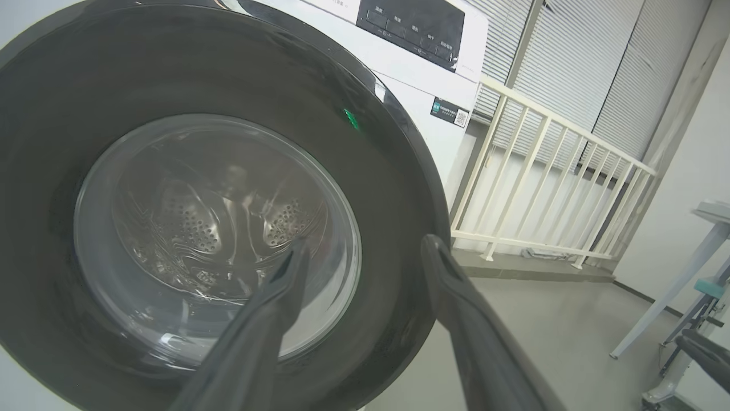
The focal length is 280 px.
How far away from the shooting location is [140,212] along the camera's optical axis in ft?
1.102

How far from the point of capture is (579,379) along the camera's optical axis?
42.82 inches

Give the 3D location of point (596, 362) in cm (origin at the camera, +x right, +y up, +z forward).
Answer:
(104.7, -64.0, 123.1)

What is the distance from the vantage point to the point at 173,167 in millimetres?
327

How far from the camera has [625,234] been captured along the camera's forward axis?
103.11 inches

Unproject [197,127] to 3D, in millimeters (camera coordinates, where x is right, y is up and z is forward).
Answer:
(-187, 105, 302)

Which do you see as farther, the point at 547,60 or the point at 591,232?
the point at 591,232

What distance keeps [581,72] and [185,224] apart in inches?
94.96

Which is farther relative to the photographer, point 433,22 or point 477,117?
point 477,117

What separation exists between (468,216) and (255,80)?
1921mm

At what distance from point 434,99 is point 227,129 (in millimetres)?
279

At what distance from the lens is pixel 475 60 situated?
402 mm

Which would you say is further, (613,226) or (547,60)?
(613,226)

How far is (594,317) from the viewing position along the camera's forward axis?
5.677ft

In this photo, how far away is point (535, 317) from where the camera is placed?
1.502 meters

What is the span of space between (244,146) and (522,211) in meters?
2.073

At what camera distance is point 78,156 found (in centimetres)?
26.1
